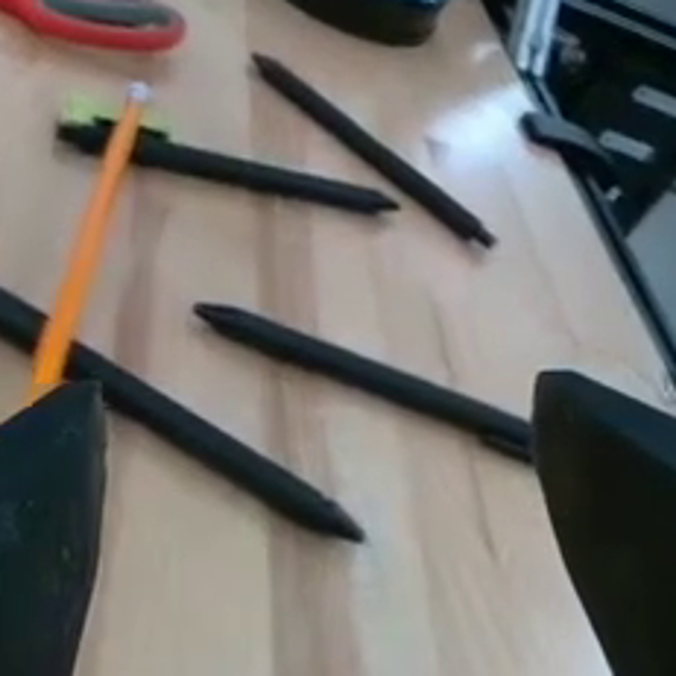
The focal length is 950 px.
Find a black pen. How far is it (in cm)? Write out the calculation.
Location: (273, 71)
Opposite edges: (253, 56), (491, 245)
Span in pixels = √((491 − 253)² + (245 − 56)²) = 304 px
Physical span ≈ 14.1 cm
Distance from the camera = focal length × physical span / span in pixels = 950 × 14.1 / 304 = 44.1 cm
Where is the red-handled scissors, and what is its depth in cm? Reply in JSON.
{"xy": [80, 1], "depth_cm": 40.9}
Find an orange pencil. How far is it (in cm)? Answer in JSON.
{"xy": [86, 256], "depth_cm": 29.5}
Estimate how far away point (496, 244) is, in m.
0.414
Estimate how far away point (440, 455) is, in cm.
29.7
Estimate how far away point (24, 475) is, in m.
0.080
